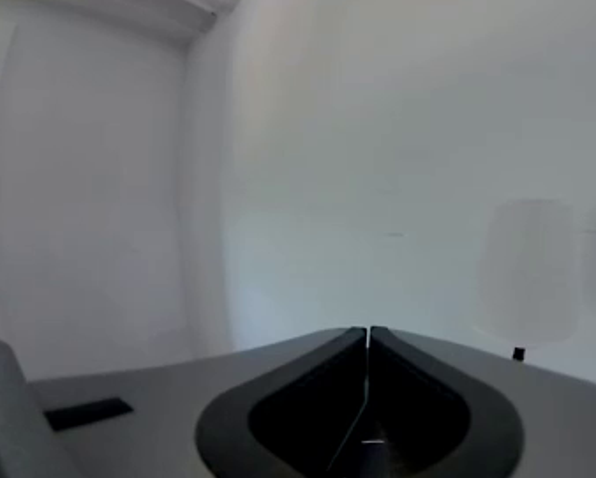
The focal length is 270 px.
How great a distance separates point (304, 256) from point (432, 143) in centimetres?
50.5

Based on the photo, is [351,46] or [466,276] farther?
[351,46]

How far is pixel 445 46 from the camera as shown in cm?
44.2

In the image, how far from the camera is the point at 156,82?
133.8 cm

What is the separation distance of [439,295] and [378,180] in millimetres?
316

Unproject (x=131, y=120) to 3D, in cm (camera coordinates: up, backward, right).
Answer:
(58.2, -130.2, -91.6)

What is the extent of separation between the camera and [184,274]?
1.561m

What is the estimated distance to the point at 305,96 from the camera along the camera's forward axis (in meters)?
0.755

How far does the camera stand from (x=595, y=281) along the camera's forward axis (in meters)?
0.311

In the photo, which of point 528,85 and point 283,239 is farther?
point 283,239

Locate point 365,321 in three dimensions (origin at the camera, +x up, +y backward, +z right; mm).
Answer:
(-232, -711, 178)

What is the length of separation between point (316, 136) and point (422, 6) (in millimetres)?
461

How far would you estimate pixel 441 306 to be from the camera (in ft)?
1.813

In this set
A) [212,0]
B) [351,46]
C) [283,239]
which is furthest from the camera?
[212,0]

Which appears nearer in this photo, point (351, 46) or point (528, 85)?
point (528, 85)

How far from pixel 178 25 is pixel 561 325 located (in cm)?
196.4

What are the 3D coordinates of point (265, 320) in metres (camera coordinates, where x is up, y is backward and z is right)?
(-0.308, -1.042, -0.129)

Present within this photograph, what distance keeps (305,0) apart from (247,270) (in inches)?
39.65

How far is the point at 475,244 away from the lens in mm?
479

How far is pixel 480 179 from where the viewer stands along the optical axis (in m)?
0.448

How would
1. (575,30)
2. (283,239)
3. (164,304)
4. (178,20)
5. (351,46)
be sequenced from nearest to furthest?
(575,30) → (351,46) → (283,239) → (178,20) → (164,304)

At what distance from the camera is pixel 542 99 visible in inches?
12.86

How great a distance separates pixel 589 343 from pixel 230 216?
1.202 metres
